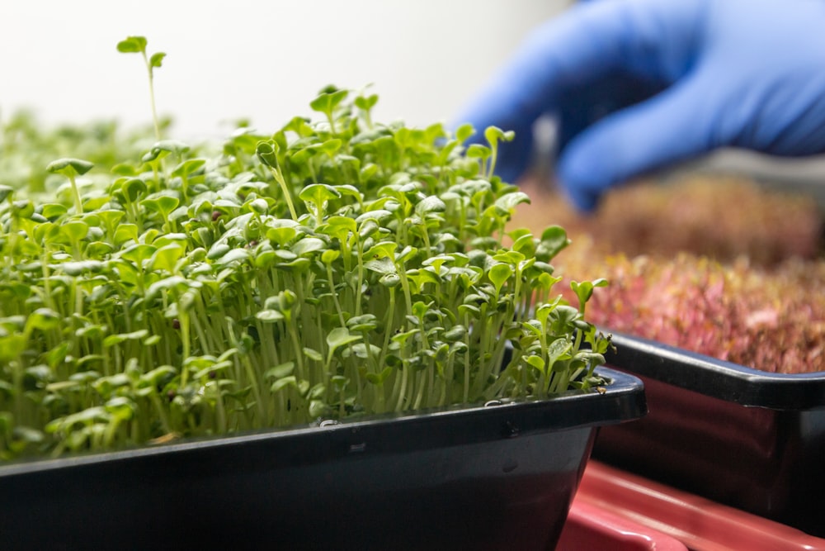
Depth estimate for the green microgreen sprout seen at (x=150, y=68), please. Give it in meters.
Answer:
About 0.273 m
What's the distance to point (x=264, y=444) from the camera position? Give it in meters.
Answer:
About 0.220 m
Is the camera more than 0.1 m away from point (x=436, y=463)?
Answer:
Yes
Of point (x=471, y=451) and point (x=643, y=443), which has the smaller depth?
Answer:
Point (x=471, y=451)
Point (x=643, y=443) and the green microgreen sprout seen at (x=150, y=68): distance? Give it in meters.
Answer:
About 0.159 m
